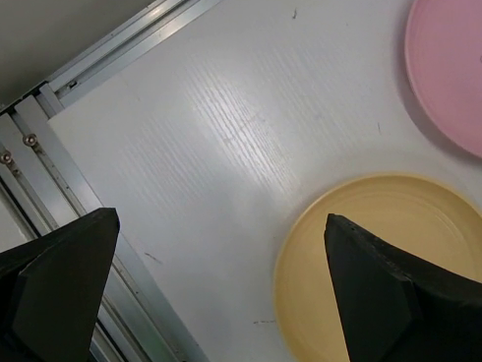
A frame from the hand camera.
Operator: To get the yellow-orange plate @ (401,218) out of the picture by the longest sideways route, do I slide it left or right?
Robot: left
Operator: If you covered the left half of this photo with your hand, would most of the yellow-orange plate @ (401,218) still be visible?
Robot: yes
